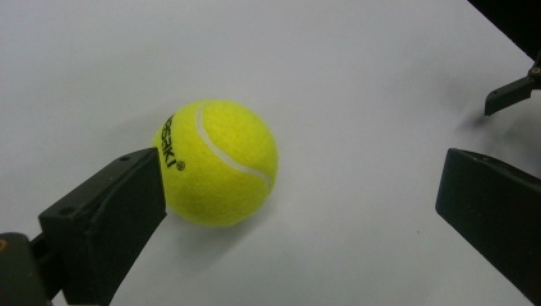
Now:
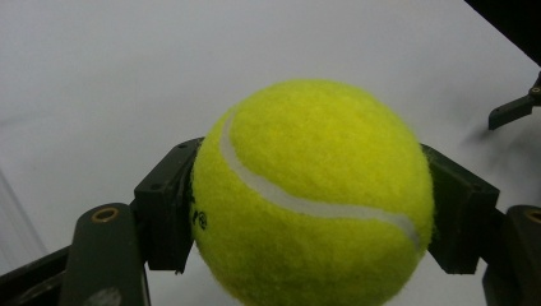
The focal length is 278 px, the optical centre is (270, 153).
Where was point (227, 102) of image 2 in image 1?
[193, 73]
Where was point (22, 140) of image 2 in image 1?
out of view
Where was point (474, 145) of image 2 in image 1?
[469, 132]
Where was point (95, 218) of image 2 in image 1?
on the gripper
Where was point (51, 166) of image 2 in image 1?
out of view
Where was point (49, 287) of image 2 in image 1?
on the gripper
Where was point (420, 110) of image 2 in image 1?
[412, 93]
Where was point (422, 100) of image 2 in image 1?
[414, 82]
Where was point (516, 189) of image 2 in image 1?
hidden
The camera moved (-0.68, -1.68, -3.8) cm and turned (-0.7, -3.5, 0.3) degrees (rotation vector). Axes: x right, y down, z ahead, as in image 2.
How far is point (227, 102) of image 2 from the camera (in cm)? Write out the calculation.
Match in image 1: (193, 73)
Lens distortion: small
Without the rotation = (193, 73) rotated by (0.7, 3.5, -0.3) degrees = (210, 71)
Parallax in y = 71 - 102 = -31 px
Pixels from centre = 71 - 153 = -82 px
Depth = (focal length · move down - pixels from centre · move ahead) / parallax = (278 · (-1.68) - (-82) · (-3.8)) / (-31) = (-467.04 - 311.6) / (-31) = -778.64 / (-31) = 25.1 cm
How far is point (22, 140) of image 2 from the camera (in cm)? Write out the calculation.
Match in image 1: out of view, so can't triangulate
Estimated depth ≈ 19.6 cm
